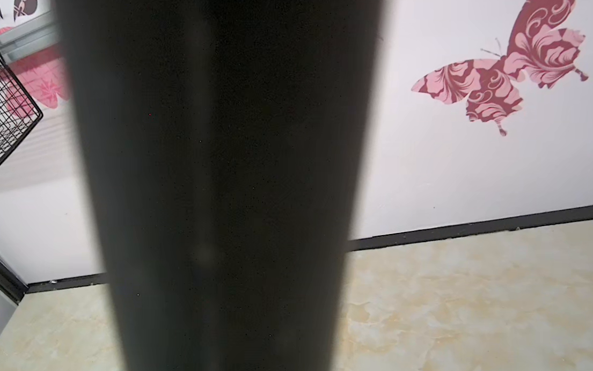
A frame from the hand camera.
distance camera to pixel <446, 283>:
517 mm
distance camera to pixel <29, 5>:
396 mm
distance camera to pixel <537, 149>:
556 mm
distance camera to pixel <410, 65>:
487 mm
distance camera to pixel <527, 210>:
605 mm
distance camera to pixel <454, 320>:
478 mm
